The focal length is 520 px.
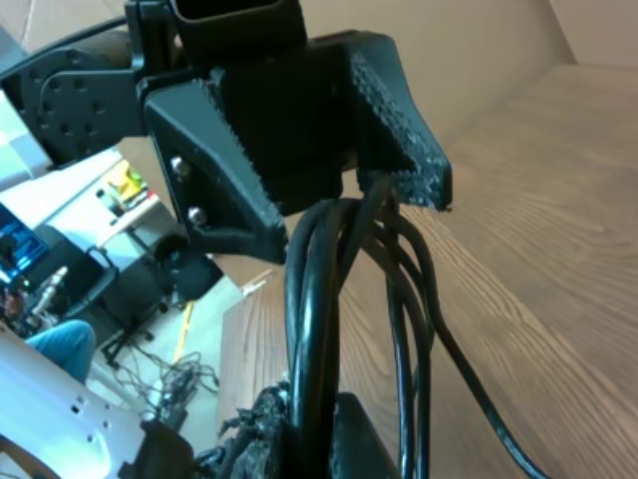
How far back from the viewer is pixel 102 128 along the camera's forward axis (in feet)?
0.897

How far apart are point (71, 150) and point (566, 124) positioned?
710 mm

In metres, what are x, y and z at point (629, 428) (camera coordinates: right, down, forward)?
(0.230, 0.140, 0.385)

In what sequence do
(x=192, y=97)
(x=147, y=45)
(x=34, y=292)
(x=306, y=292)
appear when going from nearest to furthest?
(x=306, y=292) < (x=192, y=97) < (x=147, y=45) < (x=34, y=292)

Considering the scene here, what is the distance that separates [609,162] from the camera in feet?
2.095

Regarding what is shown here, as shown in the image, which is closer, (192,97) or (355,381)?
(192,97)

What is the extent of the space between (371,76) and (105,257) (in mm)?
3791

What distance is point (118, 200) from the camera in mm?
3904

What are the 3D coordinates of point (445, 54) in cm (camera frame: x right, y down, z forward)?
(22.9, -33.4, 93.0)

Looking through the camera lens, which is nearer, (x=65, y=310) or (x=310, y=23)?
(x=310, y=23)

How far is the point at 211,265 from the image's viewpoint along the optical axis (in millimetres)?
3577

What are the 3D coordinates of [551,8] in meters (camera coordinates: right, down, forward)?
(0.416, -0.411, 0.910)

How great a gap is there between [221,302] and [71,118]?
316.2 centimetres

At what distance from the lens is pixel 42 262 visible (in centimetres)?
276.1

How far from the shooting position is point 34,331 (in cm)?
230.7

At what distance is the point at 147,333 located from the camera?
363.5 cm

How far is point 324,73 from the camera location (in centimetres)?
20.3

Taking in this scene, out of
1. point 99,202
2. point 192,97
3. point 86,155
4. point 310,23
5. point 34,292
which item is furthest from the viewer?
point 99,202

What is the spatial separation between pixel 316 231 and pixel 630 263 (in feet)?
1.660

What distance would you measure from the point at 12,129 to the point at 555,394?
1.463 feet

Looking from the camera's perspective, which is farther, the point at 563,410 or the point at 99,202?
the point at 99,202

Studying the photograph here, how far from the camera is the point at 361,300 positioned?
2.473 ft

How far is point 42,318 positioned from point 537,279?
2.420m
